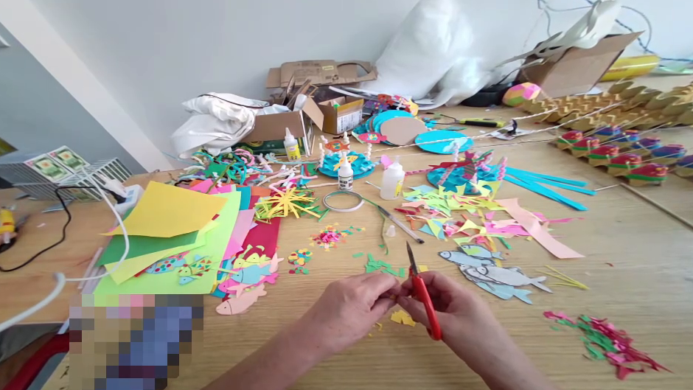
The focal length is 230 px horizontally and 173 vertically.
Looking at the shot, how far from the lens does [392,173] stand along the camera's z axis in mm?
478

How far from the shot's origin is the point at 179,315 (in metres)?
0.299

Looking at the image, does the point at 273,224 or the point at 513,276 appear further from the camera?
the point at 273,224

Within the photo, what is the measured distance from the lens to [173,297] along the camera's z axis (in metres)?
0.299

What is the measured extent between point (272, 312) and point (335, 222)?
0.235 meters

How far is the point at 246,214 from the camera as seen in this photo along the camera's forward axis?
1.574ft

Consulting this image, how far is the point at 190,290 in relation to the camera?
0.321m

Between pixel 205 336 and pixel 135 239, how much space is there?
0.311m

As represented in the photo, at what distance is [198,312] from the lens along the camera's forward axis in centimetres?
31.5

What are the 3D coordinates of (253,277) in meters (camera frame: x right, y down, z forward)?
(-0.153, 0.183, 0.354)

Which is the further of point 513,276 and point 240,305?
point 513,276

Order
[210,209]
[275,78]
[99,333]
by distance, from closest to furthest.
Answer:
[99,333]
[210,209]
[275,78]

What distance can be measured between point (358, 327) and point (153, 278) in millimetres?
369

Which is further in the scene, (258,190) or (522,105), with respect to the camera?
(522,105)

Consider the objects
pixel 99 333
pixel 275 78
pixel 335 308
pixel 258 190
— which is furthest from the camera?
pixel 275 78

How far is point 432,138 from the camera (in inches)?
29.39

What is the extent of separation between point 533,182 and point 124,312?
80.5 centimetres

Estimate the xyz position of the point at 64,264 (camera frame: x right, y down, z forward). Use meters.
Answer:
(-0.583, 0.190, 0.370)

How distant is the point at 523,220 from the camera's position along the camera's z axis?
47.5 cm

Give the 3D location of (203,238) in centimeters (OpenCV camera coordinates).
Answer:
(-28.9, 11.8, 41.8)

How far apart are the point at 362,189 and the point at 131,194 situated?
0.626 metres

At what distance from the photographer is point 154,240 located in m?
0.408

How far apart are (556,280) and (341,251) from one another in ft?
0.973
